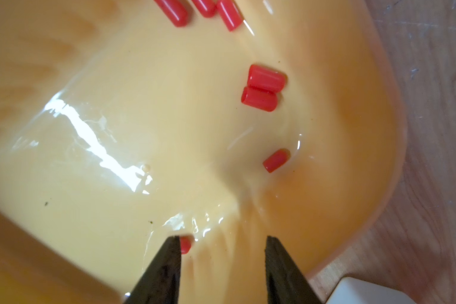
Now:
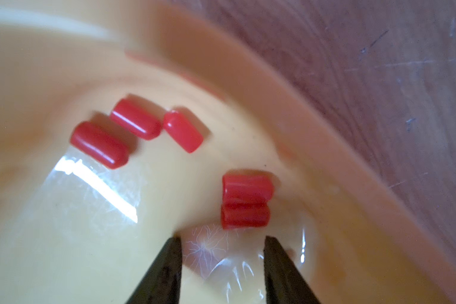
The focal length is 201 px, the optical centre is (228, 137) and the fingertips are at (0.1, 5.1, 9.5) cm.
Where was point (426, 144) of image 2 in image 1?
[424, 93]
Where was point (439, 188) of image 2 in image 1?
[429, 132]
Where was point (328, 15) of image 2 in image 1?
out of view
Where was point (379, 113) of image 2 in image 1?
[393, 59]
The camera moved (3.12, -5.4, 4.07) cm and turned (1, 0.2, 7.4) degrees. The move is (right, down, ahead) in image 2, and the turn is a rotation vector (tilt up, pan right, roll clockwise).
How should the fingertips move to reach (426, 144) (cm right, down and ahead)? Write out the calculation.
Match in image 1: (424, 93)
Lens distortion: small
With the camera's turn undone = (424, 93) rotated by (-1, -0.2, -7.4) degrees = (415, 72)
Disparity in y = 72 - 144 = -72 px
Pixels from centre = 72 - 137 = -65 px
Depth = (focal length × move down - pixels from centre × move ahead) / disparity = (201 × (-5.4) - (-65) × 4.07) / (-72) = (-1085.4 - (-264.55)) / (-72) = -820.85 / (-72) = 11.4 cm
Right of the camera = (x - centre x) × depth / focal length = (426 - 228) × 11.4 / 201 = 11.2 cm
Down from the camera = (y - centre y) × depth / focal length = (144 - 137) × 11.4 / 201 = 0.4 cm
From the fingertips = (right, down, depth) - fingertips = (11.2, 0.4, 11.4) - (0.1, 5.1, 9.5) = (11.1, -4.7, 1.9) cm
Is that point where the fingertips would close? no
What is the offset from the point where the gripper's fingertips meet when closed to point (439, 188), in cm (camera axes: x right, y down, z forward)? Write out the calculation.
Match in image 1: (429, 132)
Lens distortion: small
With the camera's turn undone = (429, 132) rotated by (-1, -0.2, -7.4) degrees = (425, 110)
Disparity in y = 110 - 188 = -78 px
Pixels from centre = 110 - 137 = -27 px
Depth = (focal length × move down - pixels from centre × move ahead) / disparity = (201 × (-5.4) - (-27) × 4.07) / (-78) = (-1085.4 - (-109.89)) / (-78) = -975.51 / (-78) = 12.5 cm
Right of the camera ≈ 13.2 cm
Down from the camera ≈ 3.0 cm
From the fingertips = (right, down, depth) - fingertips = (13.2, 3.0, 12.5) - (0.1, 5.1, 9.5) = (13.1, -2.1, 3.0) cm
Is that point where the fingertips would close? no
